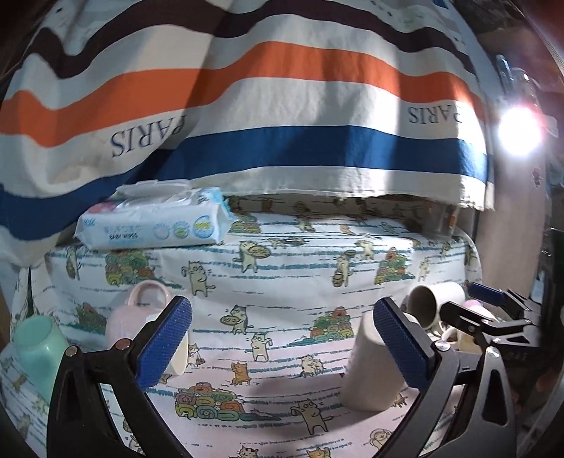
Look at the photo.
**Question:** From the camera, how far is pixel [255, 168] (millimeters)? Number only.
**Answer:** 322

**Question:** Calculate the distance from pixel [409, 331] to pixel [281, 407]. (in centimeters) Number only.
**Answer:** 18.6

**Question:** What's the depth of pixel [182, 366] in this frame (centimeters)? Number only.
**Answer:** 21.7

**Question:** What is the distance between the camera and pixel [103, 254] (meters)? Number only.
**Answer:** 0.212

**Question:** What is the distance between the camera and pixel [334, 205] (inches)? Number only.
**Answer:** 17.8

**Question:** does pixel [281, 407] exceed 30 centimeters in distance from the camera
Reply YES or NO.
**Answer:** NO

